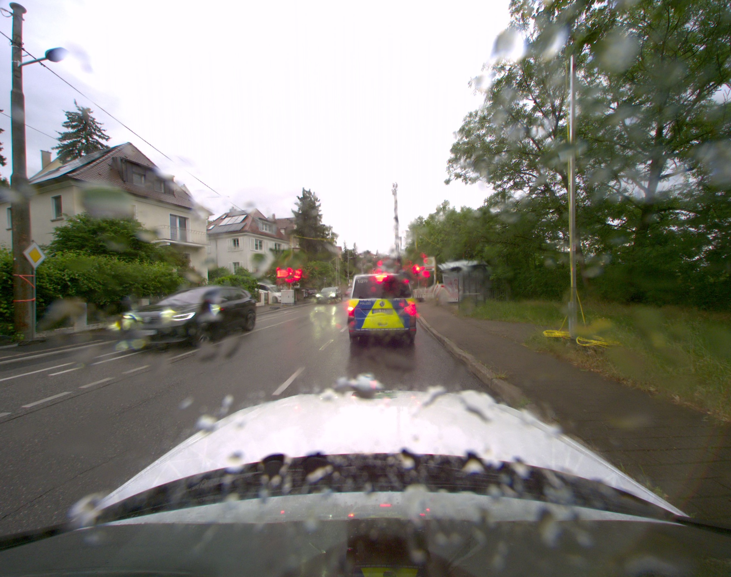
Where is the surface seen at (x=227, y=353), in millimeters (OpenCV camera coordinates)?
(-3439, 1585, 6569)

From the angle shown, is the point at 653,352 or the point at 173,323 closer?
the point at 653,352

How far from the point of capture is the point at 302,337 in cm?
868

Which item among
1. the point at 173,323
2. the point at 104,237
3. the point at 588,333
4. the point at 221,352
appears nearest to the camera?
the point at 588,333

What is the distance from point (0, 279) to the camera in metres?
7.48

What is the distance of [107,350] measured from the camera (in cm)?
708

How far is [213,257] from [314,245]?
17135 mm

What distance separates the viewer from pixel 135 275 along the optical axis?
11.2 m

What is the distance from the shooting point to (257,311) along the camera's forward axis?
34.7ft

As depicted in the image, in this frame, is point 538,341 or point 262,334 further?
point 262,334

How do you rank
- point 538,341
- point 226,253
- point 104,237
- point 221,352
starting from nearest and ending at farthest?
point 538,341 → point 221,352 → point 104,237 → point 226,253

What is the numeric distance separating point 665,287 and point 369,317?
42.0 ft

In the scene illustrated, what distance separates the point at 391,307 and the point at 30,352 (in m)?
8.89

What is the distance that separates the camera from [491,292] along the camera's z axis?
22306 mm

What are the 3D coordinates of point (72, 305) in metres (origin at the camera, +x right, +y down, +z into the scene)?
(-10.04, 0.62, 9.21)

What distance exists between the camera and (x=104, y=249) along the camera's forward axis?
1337 centimetres

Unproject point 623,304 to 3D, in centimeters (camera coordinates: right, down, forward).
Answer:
(1021, 70, 1102)

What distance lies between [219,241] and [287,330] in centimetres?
3139

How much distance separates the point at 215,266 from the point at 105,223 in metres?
19.7

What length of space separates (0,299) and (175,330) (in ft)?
16.8

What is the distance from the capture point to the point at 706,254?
8.82 m

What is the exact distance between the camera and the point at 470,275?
61.8 ft

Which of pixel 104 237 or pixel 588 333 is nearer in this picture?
pixel 588 333
